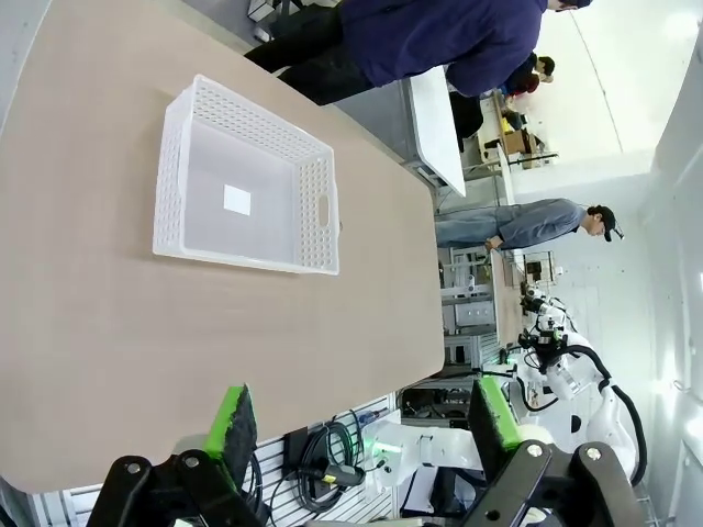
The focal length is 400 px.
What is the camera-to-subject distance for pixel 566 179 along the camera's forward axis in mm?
3592

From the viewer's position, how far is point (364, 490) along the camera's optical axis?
3.157 feet

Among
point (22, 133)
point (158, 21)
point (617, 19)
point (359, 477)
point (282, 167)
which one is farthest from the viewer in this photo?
point (617, 19)

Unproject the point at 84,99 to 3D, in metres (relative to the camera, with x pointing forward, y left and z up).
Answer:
(0.341, 0.294, 0.187)

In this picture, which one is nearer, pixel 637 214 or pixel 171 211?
pixel 171 211

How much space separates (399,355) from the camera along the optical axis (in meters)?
0.907

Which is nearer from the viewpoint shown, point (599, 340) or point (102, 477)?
point (102, 477)

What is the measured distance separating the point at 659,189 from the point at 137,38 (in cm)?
451.6

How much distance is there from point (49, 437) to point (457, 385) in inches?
85.92

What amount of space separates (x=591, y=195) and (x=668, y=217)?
91.8 cm

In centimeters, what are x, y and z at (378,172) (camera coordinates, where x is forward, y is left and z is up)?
(93.4, -6.5, 23.0)

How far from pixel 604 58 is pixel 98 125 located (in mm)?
5083

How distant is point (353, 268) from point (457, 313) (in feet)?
8.566

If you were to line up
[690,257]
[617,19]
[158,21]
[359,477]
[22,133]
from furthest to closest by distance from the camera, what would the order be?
[617,19] → [690,257] → [359,477] → [158,21] → [22,133]

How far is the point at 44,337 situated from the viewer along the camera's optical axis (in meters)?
0.292

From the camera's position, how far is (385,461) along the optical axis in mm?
985

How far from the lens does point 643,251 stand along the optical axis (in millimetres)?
3900

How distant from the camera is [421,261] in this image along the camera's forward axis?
1.093m

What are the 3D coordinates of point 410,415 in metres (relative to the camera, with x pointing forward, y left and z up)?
(2.526, -0.395, -0.979)

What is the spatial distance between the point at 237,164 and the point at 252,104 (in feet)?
0.328

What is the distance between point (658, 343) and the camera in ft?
12.304

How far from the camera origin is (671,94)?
306.9cm

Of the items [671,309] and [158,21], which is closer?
[158,21]
